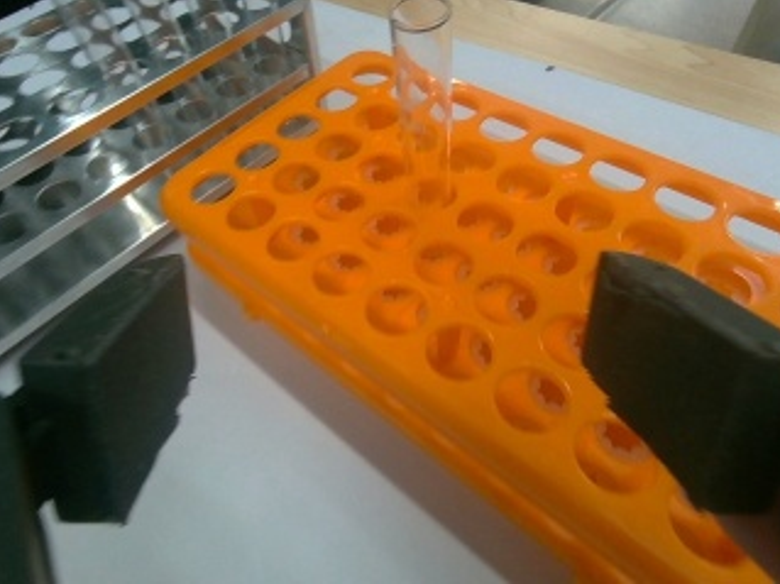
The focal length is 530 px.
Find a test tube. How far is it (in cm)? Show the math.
Pixel: (429, 101)
Edges: (400, 101), (452, 101)
Size in the image = 452 − 400 = 52 px
Real size ≈ 1.4 cm
Distance = focal length × real size ÷ size in the image = 530 × 1.4 ÷ 52 = 14.3 cm
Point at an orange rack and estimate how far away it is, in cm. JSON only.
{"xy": [421, 287], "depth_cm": 15.9}
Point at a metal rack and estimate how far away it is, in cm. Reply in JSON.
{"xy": [8, 155], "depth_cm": 18.3}
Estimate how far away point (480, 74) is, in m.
0.309
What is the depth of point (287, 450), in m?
0.185
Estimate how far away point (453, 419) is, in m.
0.137
